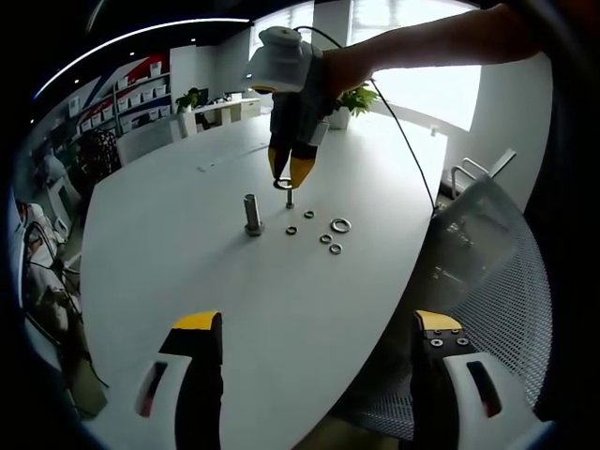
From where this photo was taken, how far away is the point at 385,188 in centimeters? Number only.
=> 47
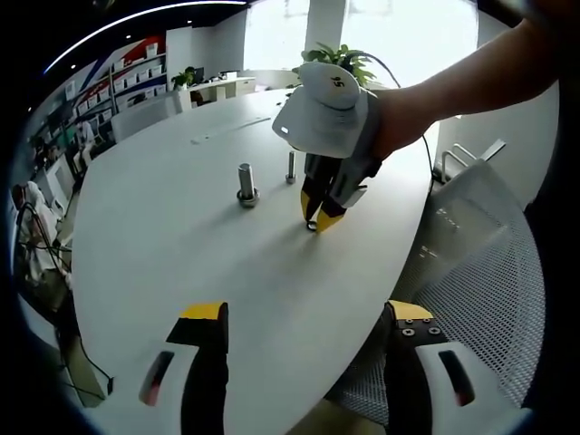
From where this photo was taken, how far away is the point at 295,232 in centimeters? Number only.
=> 26
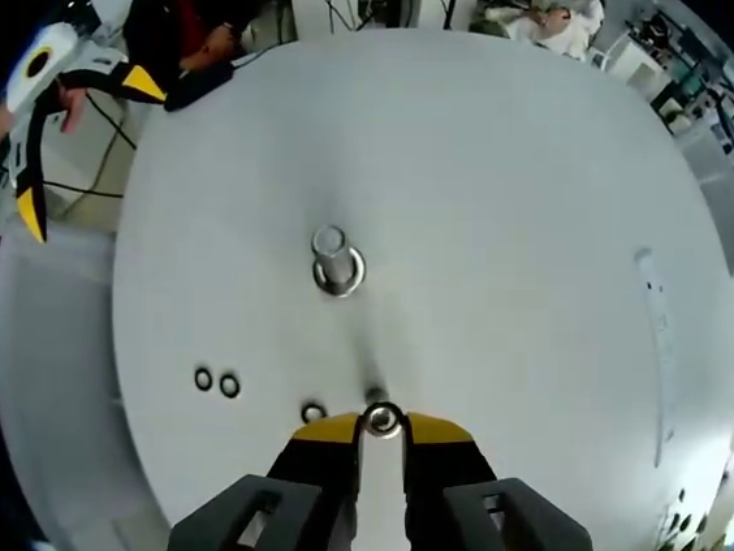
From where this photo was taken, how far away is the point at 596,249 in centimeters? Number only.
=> 21
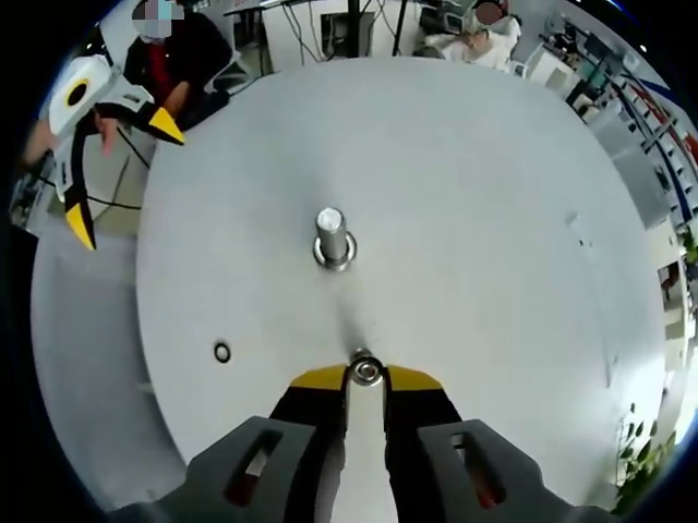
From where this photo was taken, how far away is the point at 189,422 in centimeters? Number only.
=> 15
